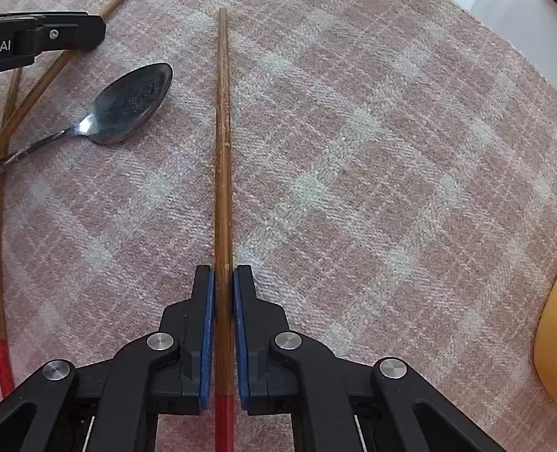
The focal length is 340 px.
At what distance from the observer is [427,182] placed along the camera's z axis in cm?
13.4

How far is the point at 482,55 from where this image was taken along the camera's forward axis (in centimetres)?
14.2

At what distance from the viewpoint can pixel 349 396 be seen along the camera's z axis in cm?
7.0

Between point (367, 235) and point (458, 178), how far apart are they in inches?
1.99

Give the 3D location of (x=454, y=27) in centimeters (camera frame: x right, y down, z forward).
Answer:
(10.2, -10.3, 14.4)

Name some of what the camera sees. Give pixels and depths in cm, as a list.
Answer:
- metal spoon (131, 101): 13.1 cm

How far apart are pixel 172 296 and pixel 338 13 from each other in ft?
0.507

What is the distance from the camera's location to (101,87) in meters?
0.140

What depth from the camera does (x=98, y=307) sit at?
0.126 m

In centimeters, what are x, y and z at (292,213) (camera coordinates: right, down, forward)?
(0.5, -0.5, 13.2)

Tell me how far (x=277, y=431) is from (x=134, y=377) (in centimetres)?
8.3

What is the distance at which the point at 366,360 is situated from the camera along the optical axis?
12.5 centimetres

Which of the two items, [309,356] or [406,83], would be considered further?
[406,83]

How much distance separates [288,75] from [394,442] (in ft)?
0.460

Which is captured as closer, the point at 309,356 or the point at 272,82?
the point at 309,356

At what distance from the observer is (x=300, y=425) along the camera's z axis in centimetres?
6.6

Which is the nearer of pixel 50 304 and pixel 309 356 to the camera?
pixel 309 356

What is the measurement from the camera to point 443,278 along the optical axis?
0.129 meters
